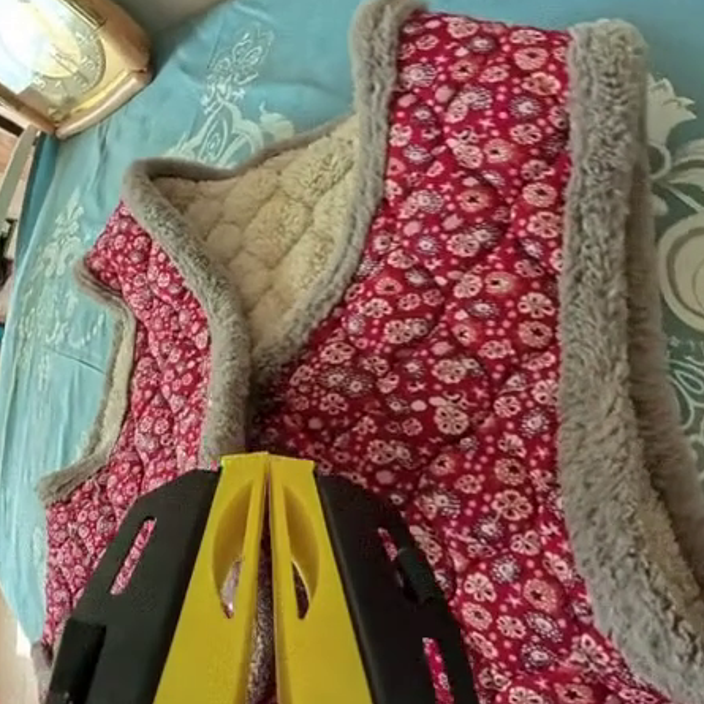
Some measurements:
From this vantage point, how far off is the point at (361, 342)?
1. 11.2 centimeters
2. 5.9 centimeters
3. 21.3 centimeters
3. 21.3 centimeters
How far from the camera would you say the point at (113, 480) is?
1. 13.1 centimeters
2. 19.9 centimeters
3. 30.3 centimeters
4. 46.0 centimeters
3. 30.3 centimeters
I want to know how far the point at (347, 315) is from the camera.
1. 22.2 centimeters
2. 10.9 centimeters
1. 22.2 centimeters
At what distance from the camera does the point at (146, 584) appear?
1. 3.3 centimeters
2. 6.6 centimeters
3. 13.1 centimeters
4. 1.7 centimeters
2. 6.6 centimeters
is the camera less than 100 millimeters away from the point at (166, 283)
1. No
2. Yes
1. No
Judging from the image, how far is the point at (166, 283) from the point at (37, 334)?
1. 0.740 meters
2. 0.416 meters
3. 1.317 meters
2. 0.416 meters
